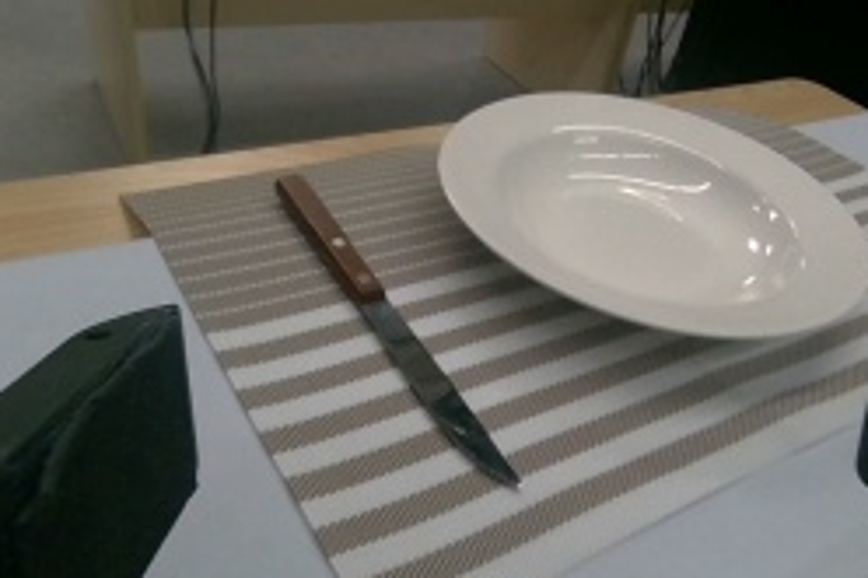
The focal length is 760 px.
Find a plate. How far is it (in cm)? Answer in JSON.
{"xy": [652, 215], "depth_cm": 41.3}
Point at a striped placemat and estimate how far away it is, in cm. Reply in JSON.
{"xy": [635, 415], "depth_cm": 30.6}
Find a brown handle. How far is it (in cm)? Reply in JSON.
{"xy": [306, 208], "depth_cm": 36.6}
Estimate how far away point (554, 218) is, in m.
0.395
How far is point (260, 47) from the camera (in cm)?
220.9
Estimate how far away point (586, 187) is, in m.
0.421
